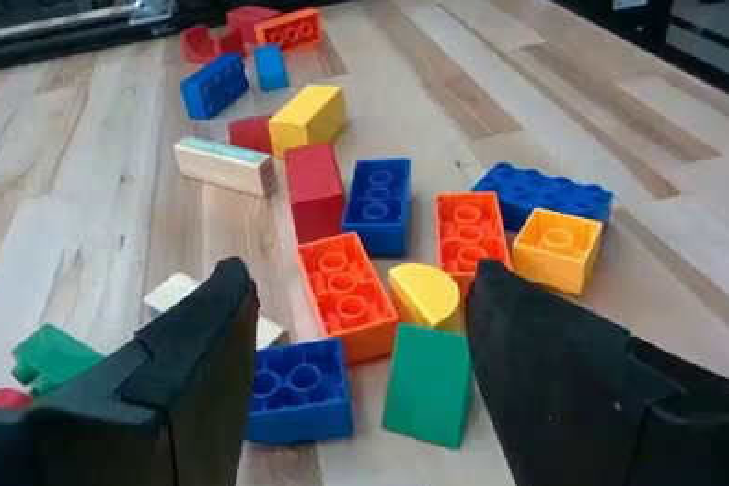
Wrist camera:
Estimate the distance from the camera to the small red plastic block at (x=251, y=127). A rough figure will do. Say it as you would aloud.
Three hundred fifty-nine millimetres.
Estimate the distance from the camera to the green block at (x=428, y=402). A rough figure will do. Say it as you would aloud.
Two hundred seven millimetres.
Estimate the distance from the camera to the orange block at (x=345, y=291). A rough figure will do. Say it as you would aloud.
Two hundred thirty-seven millimetres.
